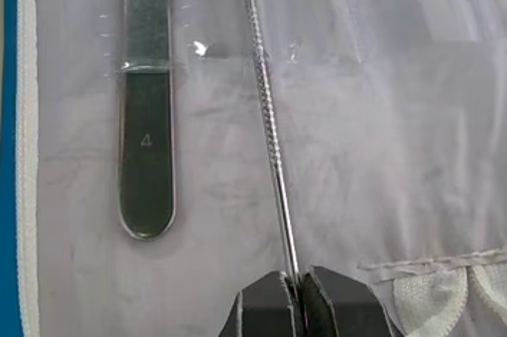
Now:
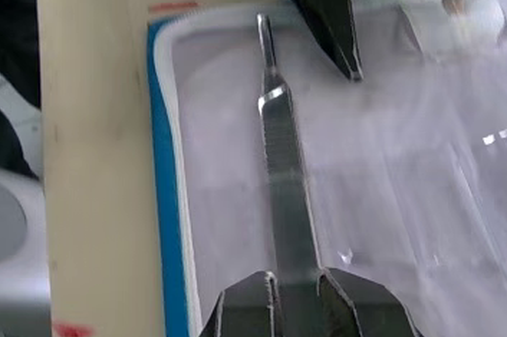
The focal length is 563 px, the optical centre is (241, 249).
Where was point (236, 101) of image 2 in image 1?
out of view
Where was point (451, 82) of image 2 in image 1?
out of view
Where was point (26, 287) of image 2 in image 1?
out of view
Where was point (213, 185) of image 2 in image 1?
out of view
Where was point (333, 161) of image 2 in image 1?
out of view
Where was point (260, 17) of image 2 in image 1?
out of view
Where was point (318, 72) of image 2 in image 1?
out of view
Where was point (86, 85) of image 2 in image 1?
out of view
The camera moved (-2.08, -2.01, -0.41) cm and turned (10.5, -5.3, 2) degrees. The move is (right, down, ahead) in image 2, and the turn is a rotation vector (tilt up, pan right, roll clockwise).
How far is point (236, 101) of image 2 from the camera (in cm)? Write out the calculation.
Same point in image 1: out of view, so can't triangulate
Depth ≈ 14.4 cm
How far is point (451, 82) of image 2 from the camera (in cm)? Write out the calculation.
Same point in image 1: out of view, so can't triangulate
Depth ≈ 14.0 cm
